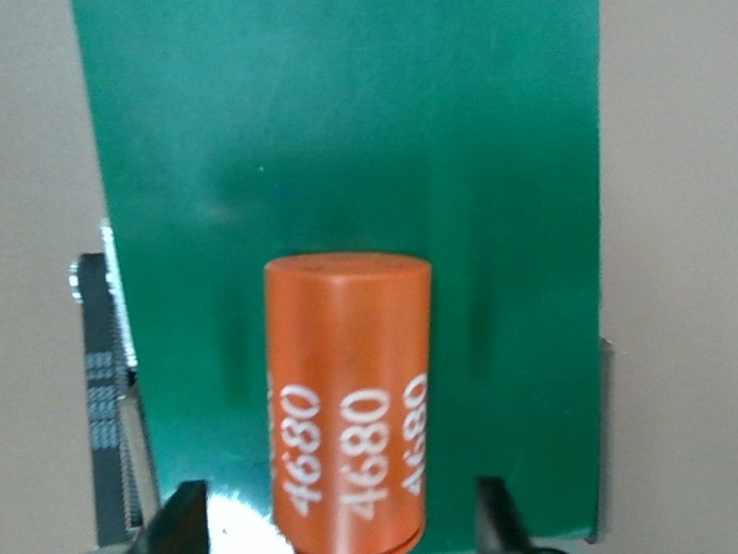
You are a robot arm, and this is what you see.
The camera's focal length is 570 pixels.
the surface at column 59, row 474 distance from lens	26 centimeters.
closest to lens, the orange cylinder at pixel column 347, row 399 or the surface at column 344, row 153	The orange cylinder at pixel column 347, row 399.
3D distance between the orange cylinder at pixel column 347, row 399 and the surface at column 59, row 474	18 centimeters.
depth to the surface at column 416, row 389	15 centimeters.
line length the surface at column 517, row 438 to the surface at column 416, row 389	6 centimeters.
3D dist the surface at column 88, row 456 to the surface at column 381, row 331	18 centimeters.
the surface at column 517, row 438 camera range	19 centimeters.
